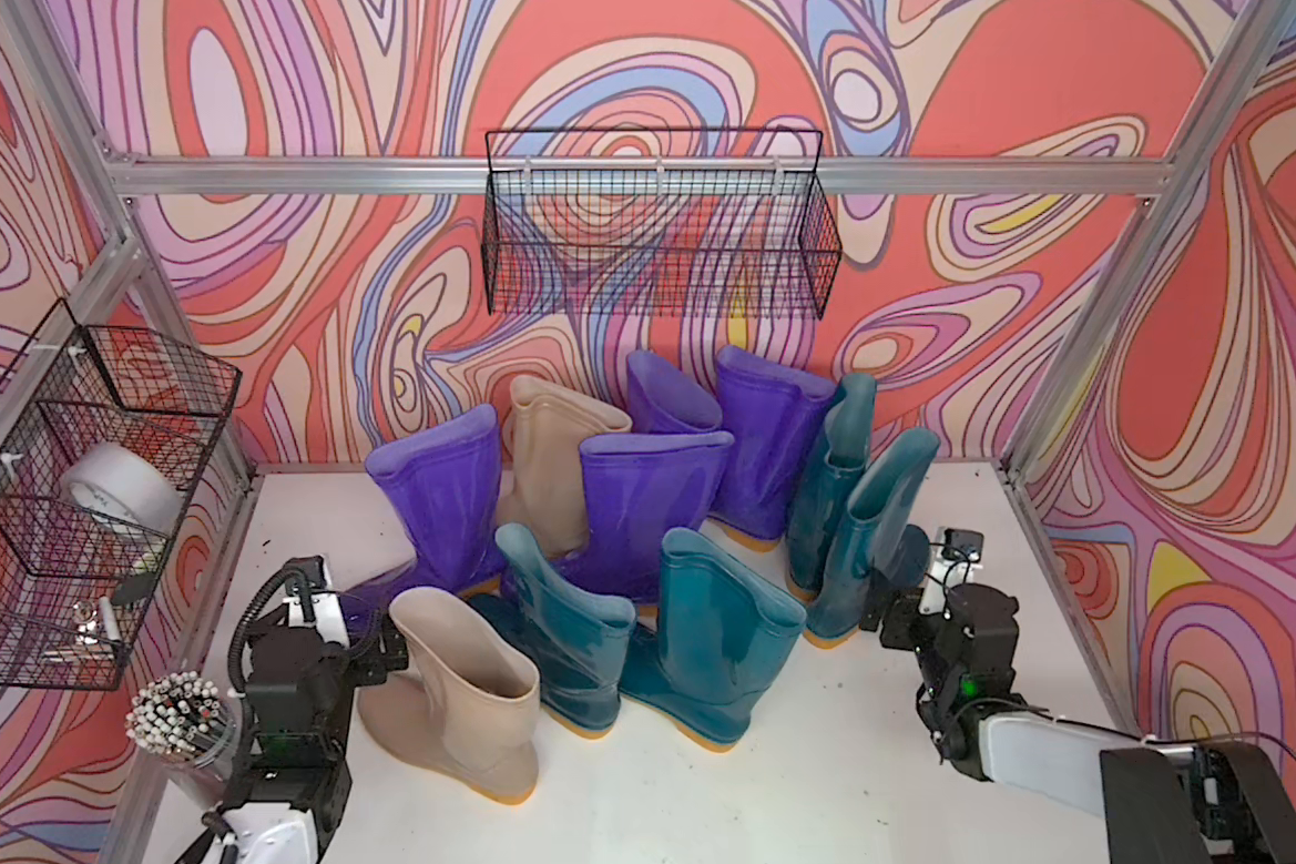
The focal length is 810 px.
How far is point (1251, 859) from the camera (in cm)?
47.2
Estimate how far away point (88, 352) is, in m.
0.846
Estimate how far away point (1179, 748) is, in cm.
51.4
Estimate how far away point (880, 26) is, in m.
0.829
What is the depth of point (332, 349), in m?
1.115
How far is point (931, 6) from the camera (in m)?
0.814
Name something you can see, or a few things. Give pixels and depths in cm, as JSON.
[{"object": "back thin purple rain boot", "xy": [662, 396], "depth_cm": 98.2}]
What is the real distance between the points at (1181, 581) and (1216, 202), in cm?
41.3
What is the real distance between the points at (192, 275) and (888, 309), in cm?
89.1
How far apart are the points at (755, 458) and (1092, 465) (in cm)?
47.8
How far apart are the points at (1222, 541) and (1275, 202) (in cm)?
34.0
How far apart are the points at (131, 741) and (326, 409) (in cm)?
57.6
